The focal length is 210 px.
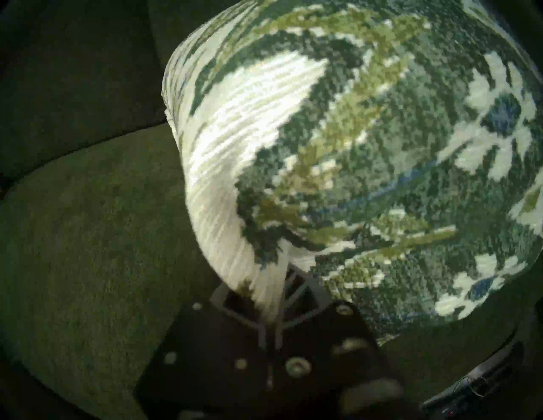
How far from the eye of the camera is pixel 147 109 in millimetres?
419

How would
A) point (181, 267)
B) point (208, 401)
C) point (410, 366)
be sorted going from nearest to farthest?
point (208, 401) → point (410, 366) → point (181, 267)

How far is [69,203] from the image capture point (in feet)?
0.89

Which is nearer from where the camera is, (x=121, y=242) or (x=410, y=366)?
(x=410, y=366)

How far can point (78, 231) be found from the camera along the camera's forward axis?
233 millimetres

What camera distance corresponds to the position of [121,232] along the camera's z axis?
228 mm

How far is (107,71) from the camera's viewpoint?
1.136 feet

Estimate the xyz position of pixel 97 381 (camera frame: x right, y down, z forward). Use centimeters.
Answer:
(-15.0, 14.8, 12.7)

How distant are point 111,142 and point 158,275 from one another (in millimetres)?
380

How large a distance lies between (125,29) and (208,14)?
178 millimetres

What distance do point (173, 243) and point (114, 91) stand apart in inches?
15.93

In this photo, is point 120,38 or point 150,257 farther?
point 120,38

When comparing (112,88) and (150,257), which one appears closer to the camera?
(150,257)

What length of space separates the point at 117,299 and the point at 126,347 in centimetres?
4.9

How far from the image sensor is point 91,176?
0.31 meters

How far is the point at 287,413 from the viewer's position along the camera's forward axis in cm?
3.9

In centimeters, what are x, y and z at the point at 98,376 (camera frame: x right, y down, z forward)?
(-14.9, 14.4, 13.0)

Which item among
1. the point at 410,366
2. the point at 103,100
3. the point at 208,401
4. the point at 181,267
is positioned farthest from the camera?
the point at 103,100

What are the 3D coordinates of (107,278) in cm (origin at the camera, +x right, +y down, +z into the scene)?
(-17.0, 7.1, 19.0)

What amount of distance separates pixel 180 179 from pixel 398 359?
1.039ft

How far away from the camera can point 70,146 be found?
40.9cm

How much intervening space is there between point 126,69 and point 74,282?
1.394ft

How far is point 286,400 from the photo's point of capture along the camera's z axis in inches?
1.69
